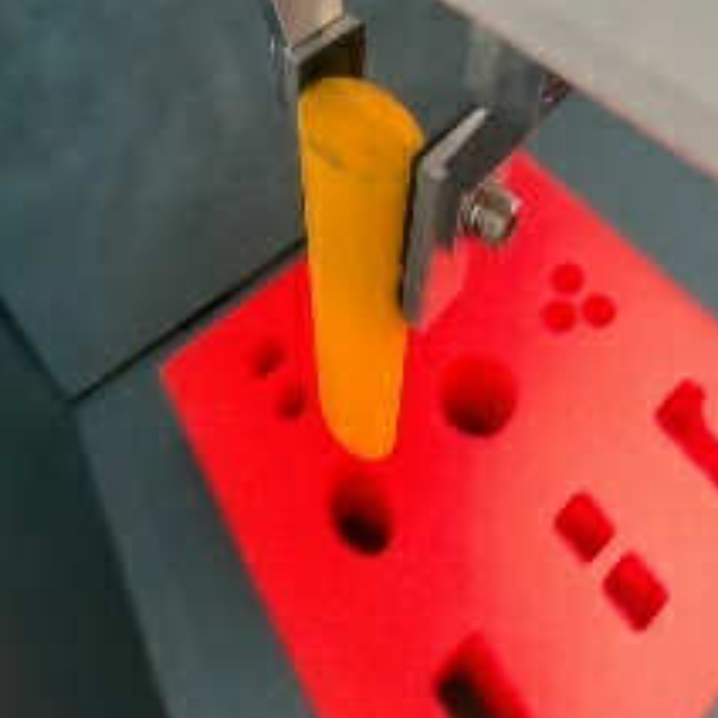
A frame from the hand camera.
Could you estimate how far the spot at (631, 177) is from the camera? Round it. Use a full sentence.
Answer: From where the picture was taken, the spot at (631, 177) is about 38 cm away.
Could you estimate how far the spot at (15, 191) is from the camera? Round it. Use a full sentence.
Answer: From where the picture was taken, the spot at (15, 191) is about 29 cm away.
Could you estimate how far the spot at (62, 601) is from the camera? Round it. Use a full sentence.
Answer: From where the picture was taken, the spot at (62, 601) is about 22 cm away.
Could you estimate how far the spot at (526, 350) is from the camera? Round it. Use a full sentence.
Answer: From where the picture was taken, the spot at (526, 350) is about 26 cm away.
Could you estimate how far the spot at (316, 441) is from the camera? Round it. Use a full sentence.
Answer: From where the picture was taken, the spot at (316, 441) is about 25 cm away.
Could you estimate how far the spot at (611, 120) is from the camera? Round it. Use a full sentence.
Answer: From where the picture was taken, the spot at (611, 120) is about 41 cm away.
